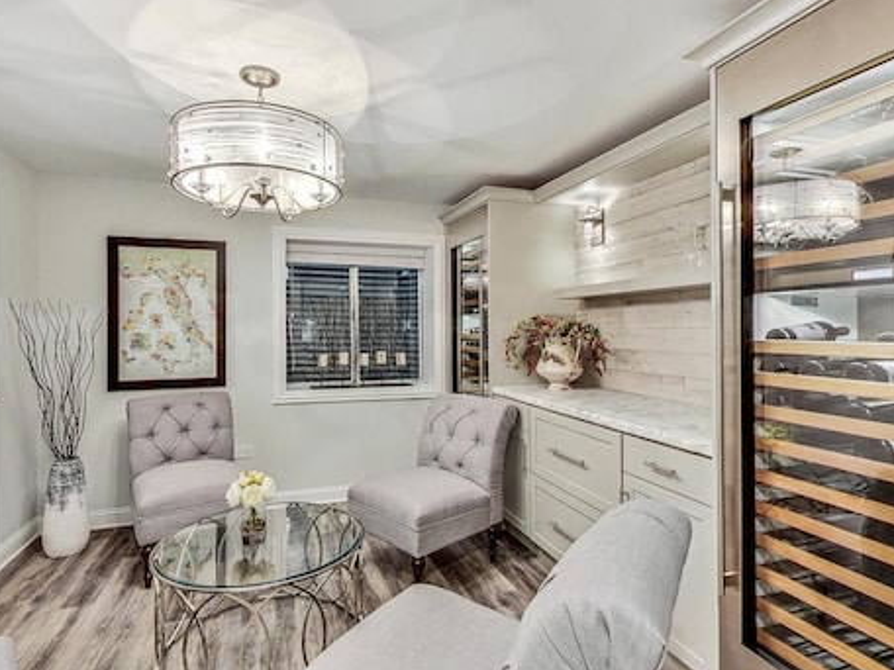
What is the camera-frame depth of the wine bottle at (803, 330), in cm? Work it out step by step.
Opposite edges: (766, 332), (850, 331)
Real size across the view ≈ 23.2 cm
Size in pixels = sqrt((850 - 766)^2 + (332 - 331)^2) = 84 px
Focal length ≈ 530 px
Distance from the camera = focal length * real size / size in pixels = 530 * 23.2 / 84 = 146.4 cm
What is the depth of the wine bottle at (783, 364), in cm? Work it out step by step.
Opposite edges: (755, 363), (804, 364)
Real size across the view ≈ 14.1 cm
Size in pixels = sqrt((804 - 755)^2 + (364 - 363)^2) = 49 px
Distance from the camera = focal length * real size / size in pixels = 530 * 14.1 / 49 = 152.5 cm
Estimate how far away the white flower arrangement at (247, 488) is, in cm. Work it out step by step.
Opposite edges: (226, 491), (276, 491)
Real size across the view ≈ 20.8 cm
Size in pixels = 276 - 226 = 50 px
Distance from the camera = focal length * real size / size in pixels = 530 * 20.8 / 50 = 220.5 cm
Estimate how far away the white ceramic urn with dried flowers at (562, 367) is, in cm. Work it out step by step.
Opposite edges: (557, 337), (557, 390)
Real size across the view ≈ 33.3 cm
Size in pixels = 390 - 337 = 53 px
Distance from the camera = focal length * real size / size in pixels = 530 * 33.3 / 53 = 333.0 cm
